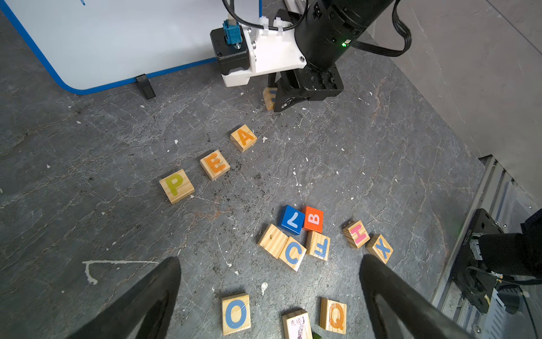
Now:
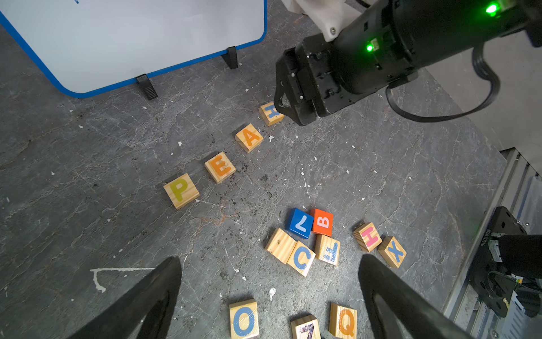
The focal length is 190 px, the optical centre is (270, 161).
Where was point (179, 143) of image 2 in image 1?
[176, 141]
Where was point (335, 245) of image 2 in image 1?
[325, 241]
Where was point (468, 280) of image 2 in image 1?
[451, 277]
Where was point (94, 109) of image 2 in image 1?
[92, 106]
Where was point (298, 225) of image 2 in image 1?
[290, 221]
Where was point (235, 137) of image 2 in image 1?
[230, 136]
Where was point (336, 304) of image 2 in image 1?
[326, 299]
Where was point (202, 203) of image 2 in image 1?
[196, 198]
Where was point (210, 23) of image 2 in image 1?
[208, 30]
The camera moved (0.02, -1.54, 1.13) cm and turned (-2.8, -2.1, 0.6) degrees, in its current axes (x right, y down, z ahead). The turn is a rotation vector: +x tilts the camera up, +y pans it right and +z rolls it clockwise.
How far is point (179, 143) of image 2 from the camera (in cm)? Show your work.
In image 1: (176, 141)
Lens distortion: small
With the camera's turn undone = (176, 141) rotated by (2.8, 2.1, -0.6) degrees = (184, 133)
Disparity in y = 133 - 143 = -10 px
Pixels from centre = 133 - 161 = -28 px
Depth = (focal length * move down - pixels from centre * move ahead) / disparity = (190 * (-1.54) - (-28) * 1.13) / (-10) = (-292.6 - (-31.64)) / (-10) = -260.96 / (-10) = 26.1 cm
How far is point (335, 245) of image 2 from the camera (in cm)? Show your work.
In image 1: (325, 241)
Lens distortion: small, but non-square pixels can throw off triangulation
Estimated depth ≈ 25.7 cm
